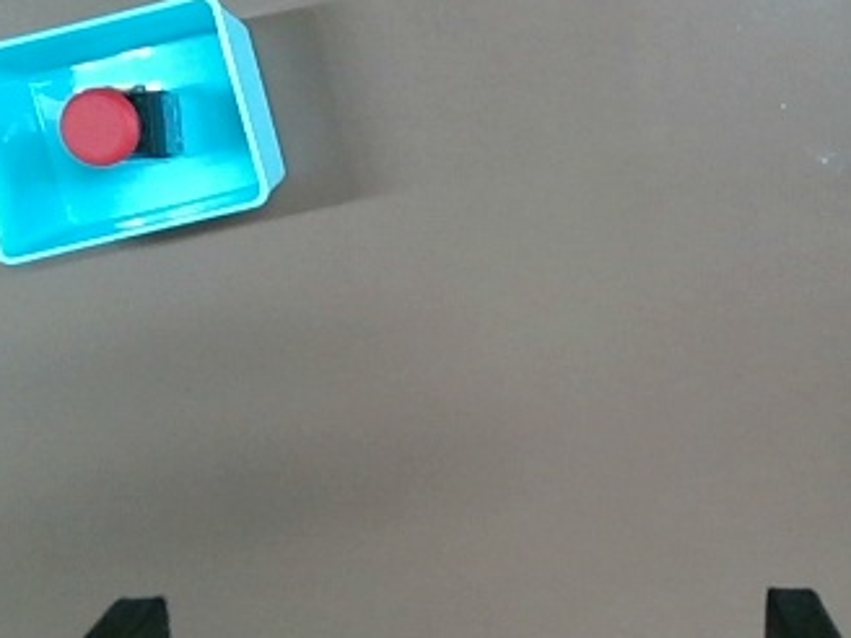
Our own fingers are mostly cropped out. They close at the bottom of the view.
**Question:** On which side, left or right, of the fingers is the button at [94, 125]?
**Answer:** Confirmed: left.

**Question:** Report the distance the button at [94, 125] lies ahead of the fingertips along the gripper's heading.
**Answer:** About 0.332 meters.

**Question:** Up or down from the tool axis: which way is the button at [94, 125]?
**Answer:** Move the gripper up.

